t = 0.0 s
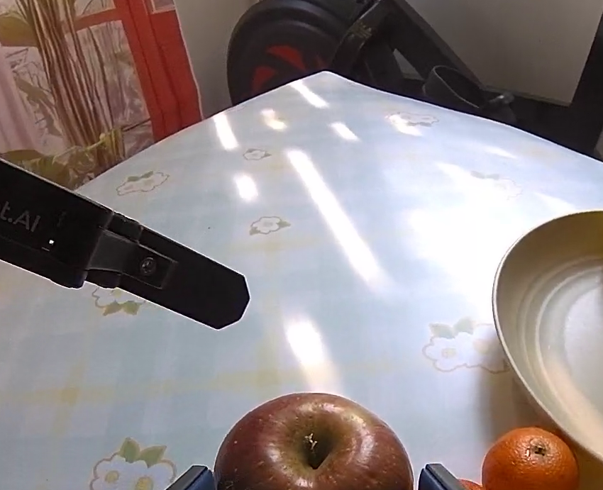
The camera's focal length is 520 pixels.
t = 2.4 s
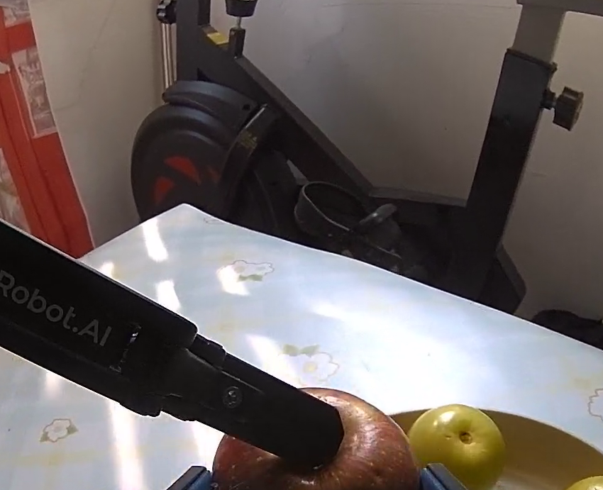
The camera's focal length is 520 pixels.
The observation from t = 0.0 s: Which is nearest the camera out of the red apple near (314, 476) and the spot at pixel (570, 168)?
the red apple near (314, 476)
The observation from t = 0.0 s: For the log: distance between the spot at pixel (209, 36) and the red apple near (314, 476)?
around 129.2 cm
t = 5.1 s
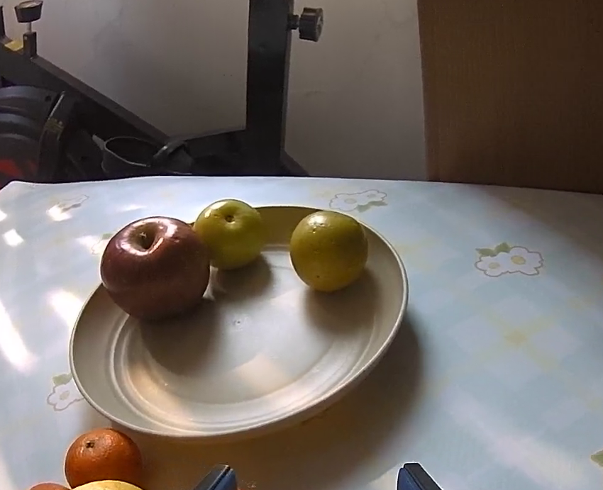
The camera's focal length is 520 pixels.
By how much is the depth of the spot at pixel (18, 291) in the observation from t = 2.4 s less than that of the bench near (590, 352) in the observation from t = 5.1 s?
17.4 cm
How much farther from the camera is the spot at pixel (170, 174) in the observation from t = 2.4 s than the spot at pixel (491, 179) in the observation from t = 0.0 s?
70.1 cm
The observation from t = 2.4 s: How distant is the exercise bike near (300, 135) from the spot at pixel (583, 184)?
around 50.9 cm
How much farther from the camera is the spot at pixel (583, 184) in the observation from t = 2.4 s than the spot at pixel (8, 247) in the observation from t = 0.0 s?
76.2 cm
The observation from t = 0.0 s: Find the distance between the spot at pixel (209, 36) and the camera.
around 125.3 cm
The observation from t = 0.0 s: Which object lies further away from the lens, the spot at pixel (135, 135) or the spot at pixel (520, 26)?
the spot at pixel (520, 26)
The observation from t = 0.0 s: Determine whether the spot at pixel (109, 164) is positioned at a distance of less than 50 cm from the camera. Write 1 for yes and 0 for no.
0
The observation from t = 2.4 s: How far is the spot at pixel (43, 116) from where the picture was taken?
around 76.7 cm
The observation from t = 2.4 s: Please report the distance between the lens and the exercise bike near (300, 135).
around 85.5 cm
